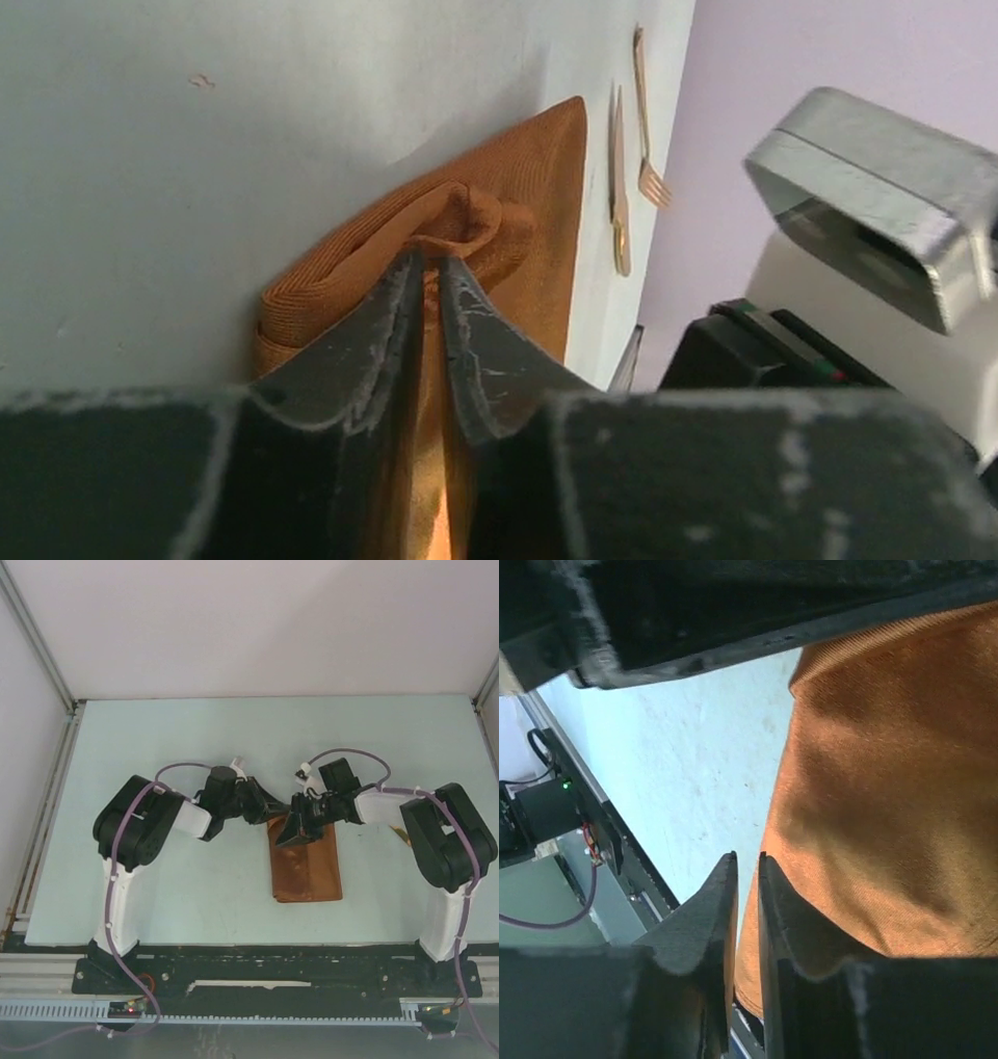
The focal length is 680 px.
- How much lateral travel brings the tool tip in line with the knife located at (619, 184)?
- 11.5 centimetres to the right
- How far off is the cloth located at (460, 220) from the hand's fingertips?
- 2.3 centimetres
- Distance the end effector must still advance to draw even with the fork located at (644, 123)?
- 22.9 centimetres
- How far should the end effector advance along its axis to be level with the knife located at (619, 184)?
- 17.2 centimetres
